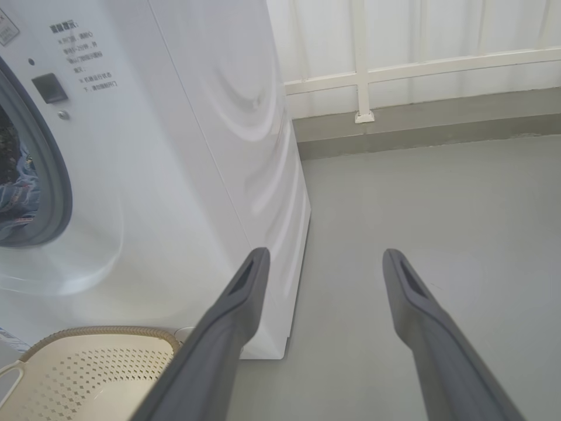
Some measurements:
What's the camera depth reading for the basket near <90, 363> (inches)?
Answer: 20.6
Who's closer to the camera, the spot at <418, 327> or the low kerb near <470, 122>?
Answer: spot at <418, 327>
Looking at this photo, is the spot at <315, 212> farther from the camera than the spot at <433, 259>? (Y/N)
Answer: Y
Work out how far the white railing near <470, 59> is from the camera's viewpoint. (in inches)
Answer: 37.5
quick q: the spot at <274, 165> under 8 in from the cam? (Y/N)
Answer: N
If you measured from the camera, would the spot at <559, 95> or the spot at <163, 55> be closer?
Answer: spot at <163, 55>
